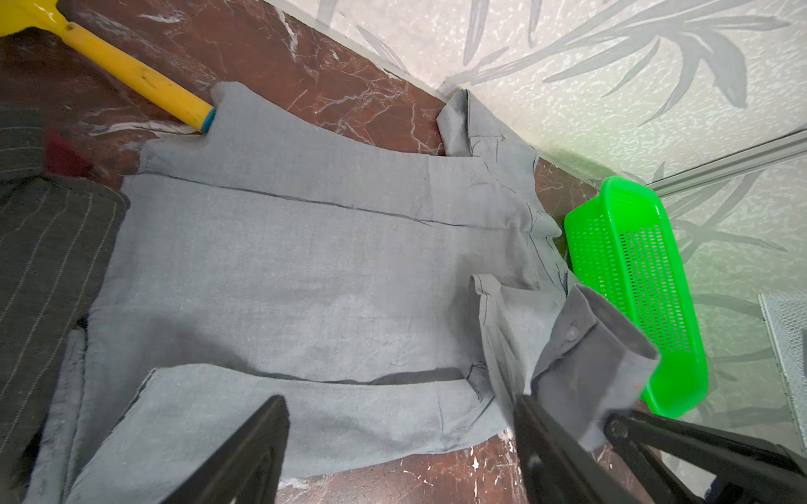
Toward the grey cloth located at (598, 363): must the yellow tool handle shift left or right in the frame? right
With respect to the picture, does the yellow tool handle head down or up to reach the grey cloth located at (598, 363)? down
